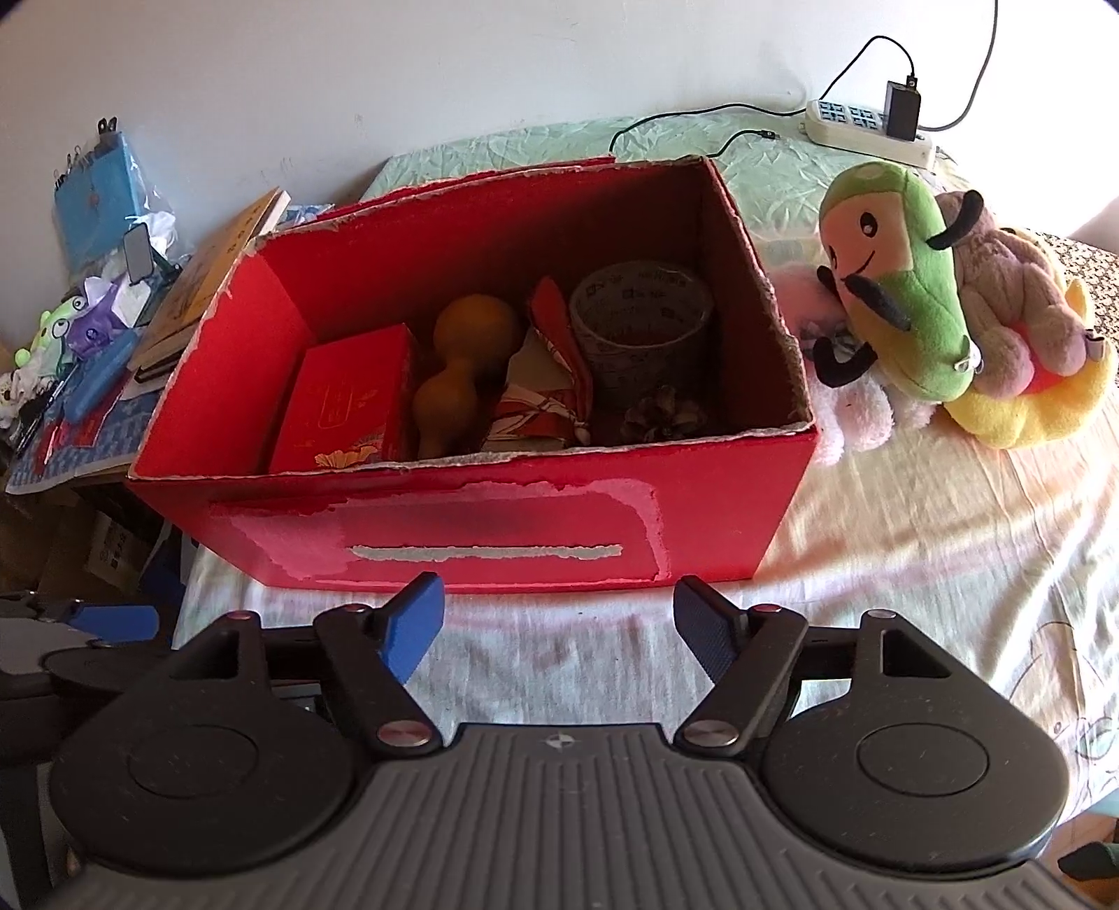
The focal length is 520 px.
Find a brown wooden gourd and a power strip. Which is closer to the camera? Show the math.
Brown wooden gourd: at (480, 330), depth ~ 30.7 cm
Power strip: at (833, 124), depth ~ 46.2 cm
Comparison: 30.7 < 46.2
Closer: brown wooden gourd
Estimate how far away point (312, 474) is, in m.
0.167
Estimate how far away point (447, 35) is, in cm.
48.5
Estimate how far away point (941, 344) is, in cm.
19.0
